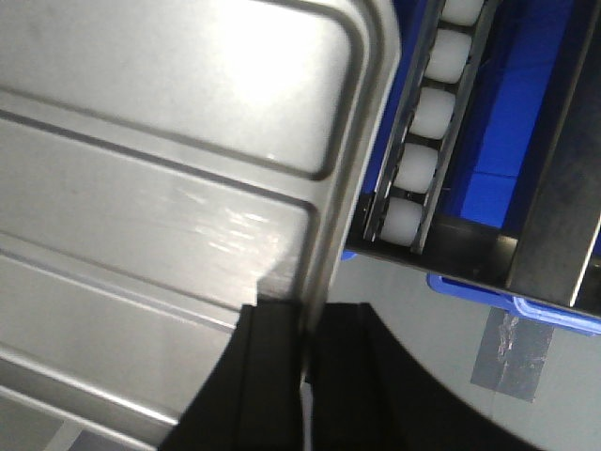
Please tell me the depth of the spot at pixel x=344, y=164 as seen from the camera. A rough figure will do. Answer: 116 mm
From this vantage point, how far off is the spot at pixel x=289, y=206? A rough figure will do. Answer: 121 mm
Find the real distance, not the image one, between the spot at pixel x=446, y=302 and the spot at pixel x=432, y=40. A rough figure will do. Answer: 850 mm
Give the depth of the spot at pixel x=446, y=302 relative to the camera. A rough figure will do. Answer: 1052 mm
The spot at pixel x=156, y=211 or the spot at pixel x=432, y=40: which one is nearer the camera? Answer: the spot at pixel x=156, y=211
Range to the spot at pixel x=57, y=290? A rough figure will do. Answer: 144 mm
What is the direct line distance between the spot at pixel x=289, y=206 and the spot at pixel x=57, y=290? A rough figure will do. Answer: 80 mm
